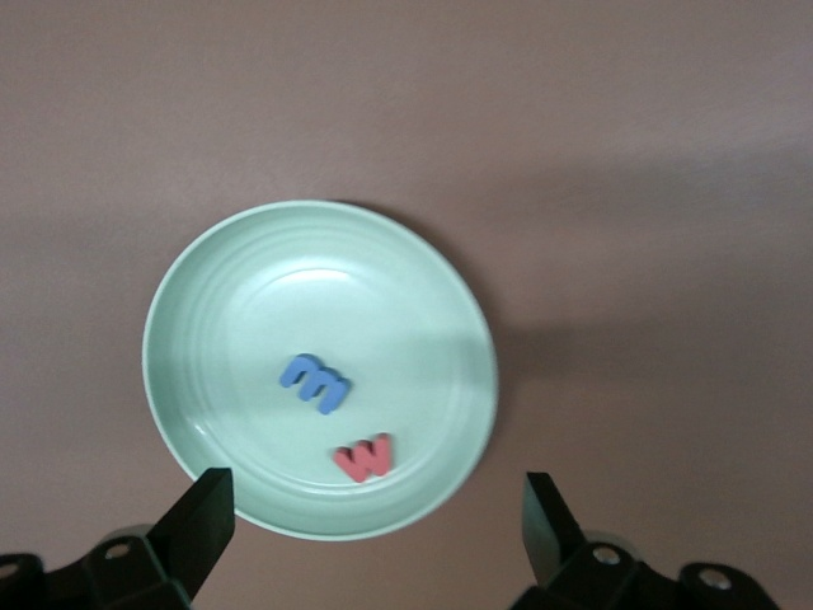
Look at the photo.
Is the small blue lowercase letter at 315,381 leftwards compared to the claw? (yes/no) Yes
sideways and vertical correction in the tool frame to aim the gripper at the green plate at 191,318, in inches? 4.6 in left, 1.8 in up
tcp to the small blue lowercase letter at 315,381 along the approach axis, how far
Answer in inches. 5.0 in
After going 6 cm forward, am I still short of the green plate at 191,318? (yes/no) Yes
